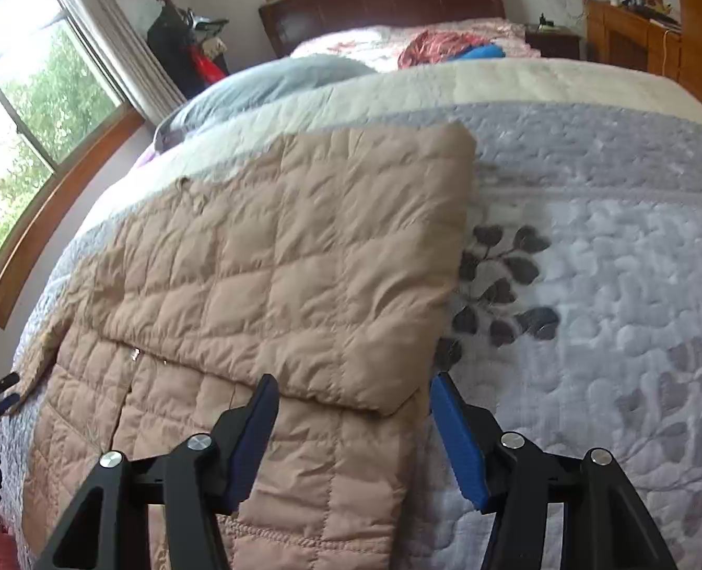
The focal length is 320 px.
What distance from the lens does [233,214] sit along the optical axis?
0.855ft

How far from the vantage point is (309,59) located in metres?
0.720

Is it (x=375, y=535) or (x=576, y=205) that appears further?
(x=576, y=205)

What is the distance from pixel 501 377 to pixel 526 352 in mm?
21

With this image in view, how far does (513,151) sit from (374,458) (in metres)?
0.273

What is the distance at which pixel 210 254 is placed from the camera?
0.242 meters

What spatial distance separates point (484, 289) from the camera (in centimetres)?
19.1

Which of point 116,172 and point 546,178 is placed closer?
point 546,178

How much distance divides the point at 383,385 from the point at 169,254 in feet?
0.779

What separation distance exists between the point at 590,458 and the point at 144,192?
67.4 cm

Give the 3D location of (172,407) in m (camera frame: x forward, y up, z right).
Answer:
(0.197, -0.089, -0.132)

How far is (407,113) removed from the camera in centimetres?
34.5

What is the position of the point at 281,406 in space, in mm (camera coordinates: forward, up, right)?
(173, -70, -40)

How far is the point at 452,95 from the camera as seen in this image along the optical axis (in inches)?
13.48

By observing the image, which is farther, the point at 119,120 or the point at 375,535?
the point at 119,120

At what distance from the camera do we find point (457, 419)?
0.286 ft

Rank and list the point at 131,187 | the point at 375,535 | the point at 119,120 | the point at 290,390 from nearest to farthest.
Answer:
1. the point at 375,535
2. the point at 290,390
3. the point at 131,187
4. the point at 119,120

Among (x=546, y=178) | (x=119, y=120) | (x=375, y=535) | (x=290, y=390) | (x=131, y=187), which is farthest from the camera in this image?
(x=119, y=120)

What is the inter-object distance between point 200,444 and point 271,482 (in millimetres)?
101

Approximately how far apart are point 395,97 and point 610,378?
0.405m

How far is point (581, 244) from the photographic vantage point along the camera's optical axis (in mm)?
180

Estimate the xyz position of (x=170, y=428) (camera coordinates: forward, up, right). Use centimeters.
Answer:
(18.7, -10.2, -13.0)

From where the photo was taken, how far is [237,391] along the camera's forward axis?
18.9cm
